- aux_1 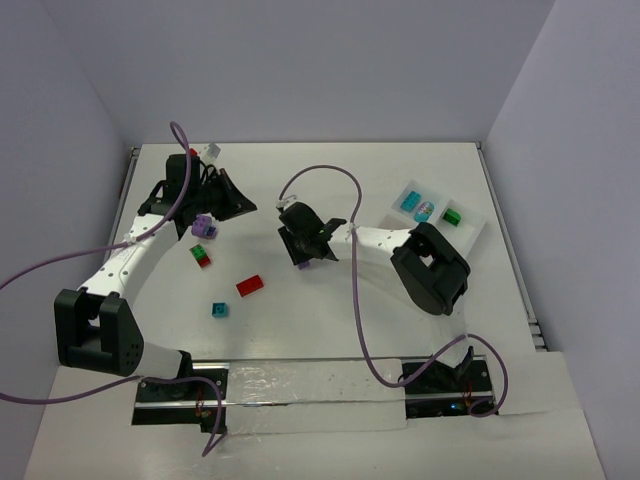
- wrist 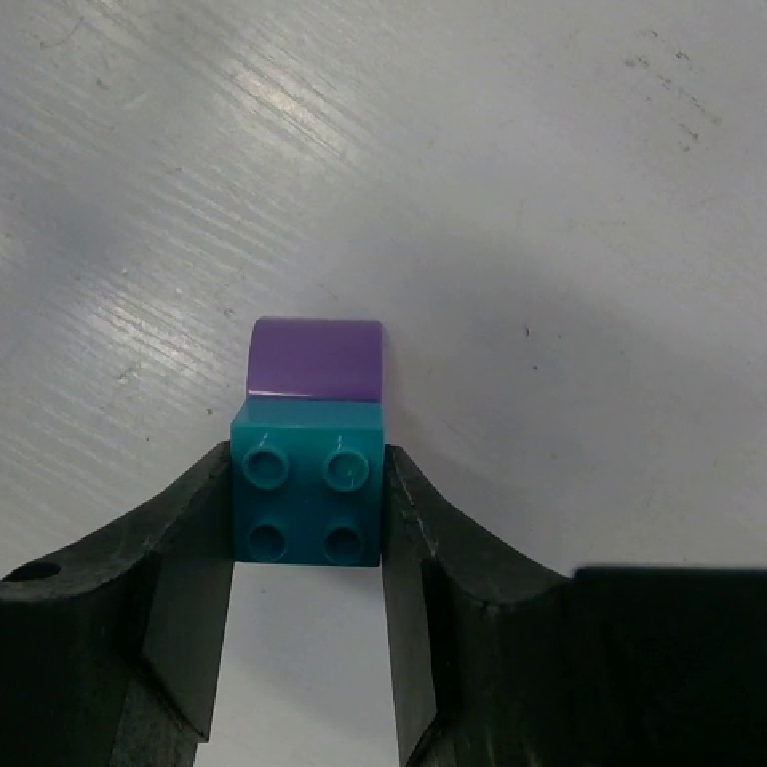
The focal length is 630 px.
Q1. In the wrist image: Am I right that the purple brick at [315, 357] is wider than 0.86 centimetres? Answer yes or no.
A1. Yes.

